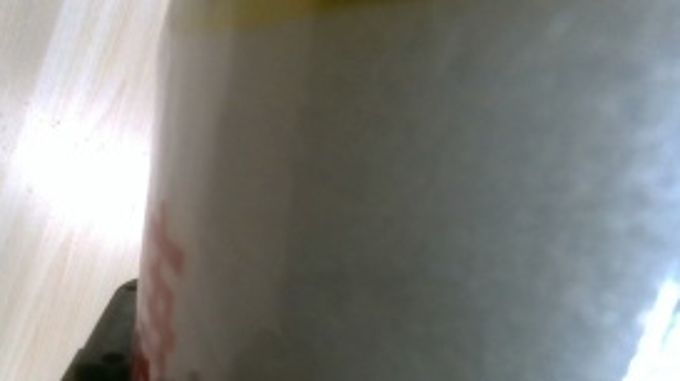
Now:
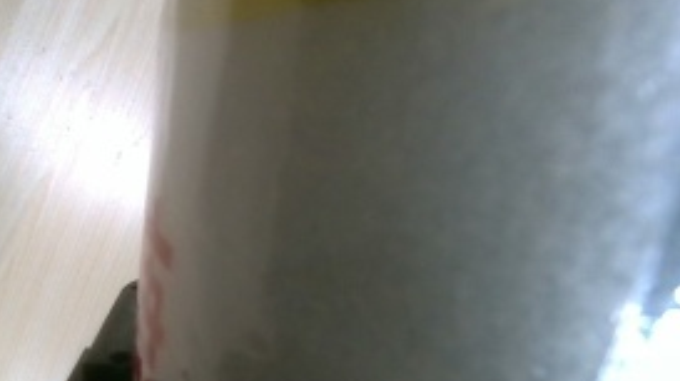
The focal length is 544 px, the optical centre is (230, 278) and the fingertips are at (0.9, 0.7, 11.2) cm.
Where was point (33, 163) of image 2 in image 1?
[53, 230]
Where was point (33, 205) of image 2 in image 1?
[56, 270]
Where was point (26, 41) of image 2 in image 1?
[41, 116]
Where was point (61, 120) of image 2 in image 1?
[77, 185]
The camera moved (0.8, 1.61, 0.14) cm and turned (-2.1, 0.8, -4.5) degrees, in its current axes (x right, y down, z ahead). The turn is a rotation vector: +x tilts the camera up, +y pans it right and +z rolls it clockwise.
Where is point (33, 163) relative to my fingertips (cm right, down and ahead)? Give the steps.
Same point in image 1: (53, 230)
Lens distortion: small
With the camera's turn undone = (53, 230) rotated by (2.1, -0.8, 4.5) degrees = (49, 195)
Parallax in y = 195 - 163 = 32 px
Pixels from centre = 195 - 278 = -83 px
Depth = (focal length × move down - pixels from centre × move ahead) / parallax = (544 × 1.61 - (-83) × 0.14) / 32 = (875.84 - (-11.62)) / 32 = 887.46 / 32 = 27.7 cm
Right of the camera = (x - centre x) × depth / focal length = (33 - 230) × 27.7 / 544 = -10.0 cm
Down from the camera = (y - centre y) × depth / focal length = (163 - 278) × 27.7 / 544 = -5.9 cm
Offset = (right, down, depth) - fingertips = (-10.0, -5.9, 27.7) - (0.9, 0.7, 11.2) = (-10.9, -6.6, 16.5) cm
Between the fingers? no
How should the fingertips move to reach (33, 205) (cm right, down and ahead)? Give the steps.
Same point in image 1: (56, 270)
Lens distortion: small
With the camera's turn undone = (56, 270) rotated by (2.1, -0.8, 4.5) degrees = (49, 236)
Parallax in y = 236 - 205 = 31 px
Pixels from centre = 236 - 278 = -42 px
Depth = (focal length × move down - pixels from centre × move ahead) / parallax = (544 × 1.61 - (-42) × 0.14) / 31 = (875.84 - (-5.88)) / 31 = 881.72 / 31 = 28.4 cm
Right of the camera = (x - centre x) × depth / focal length = (33 - 230) × 28.4 / 544 = -10.3 cm
Down from the camera = (y - centre y) × depth / focal length = (205 - 278) × 28.4 / 544 = -3.8 cm
Offset = (right, down, depth) - fingertips = (-10.3, -3.8, 28.4) - (0.9, 0.7, 11.2) = (-11.2, -4.5, 17.2) cm
Between the fingers? no
